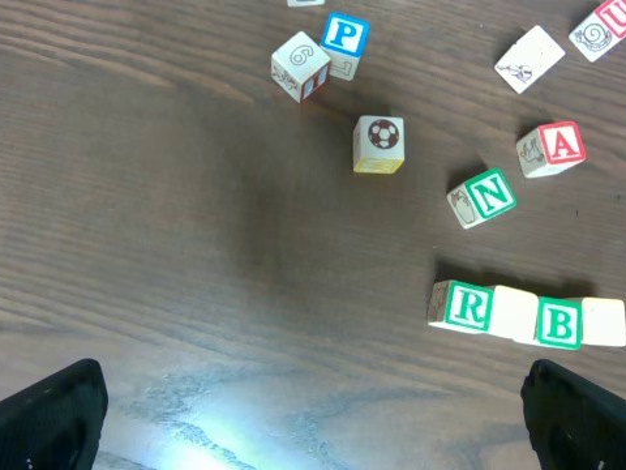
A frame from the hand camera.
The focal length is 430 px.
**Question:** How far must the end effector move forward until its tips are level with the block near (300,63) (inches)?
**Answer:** 9.4 in.

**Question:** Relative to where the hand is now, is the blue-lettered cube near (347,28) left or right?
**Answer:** Right.

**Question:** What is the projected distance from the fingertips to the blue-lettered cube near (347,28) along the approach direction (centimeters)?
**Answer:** 26.0 cm.

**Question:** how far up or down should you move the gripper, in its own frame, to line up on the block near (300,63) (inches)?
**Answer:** Up: 2.0 in.

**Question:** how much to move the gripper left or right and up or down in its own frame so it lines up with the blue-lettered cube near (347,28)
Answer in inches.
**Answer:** Right: 1.0 in / up: 2.9 in.

